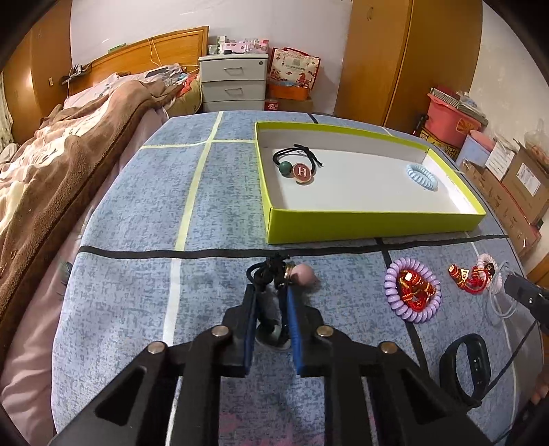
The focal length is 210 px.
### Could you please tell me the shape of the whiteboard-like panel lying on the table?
Rectangular

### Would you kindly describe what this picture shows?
A black gripper reaches over a table covered with a grey-blue checked cloth, where several hair ties and a white panel with a yellow-green border lie, with a bed, a small drawer unit and boxes around it.

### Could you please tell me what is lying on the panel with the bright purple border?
The panel's border is actually yellow-green, and a dark hair tie with round beads and a pale blue coiled hair tie are lying on it.

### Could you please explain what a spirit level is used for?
A spirit level is used to check whether a surface is perfectly horizontal or vertical.

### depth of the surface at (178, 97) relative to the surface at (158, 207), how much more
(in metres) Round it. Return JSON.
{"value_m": 0.63}

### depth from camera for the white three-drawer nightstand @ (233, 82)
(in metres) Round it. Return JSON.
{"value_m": 0.96}

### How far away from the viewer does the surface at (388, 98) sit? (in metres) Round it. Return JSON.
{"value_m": 0.76}

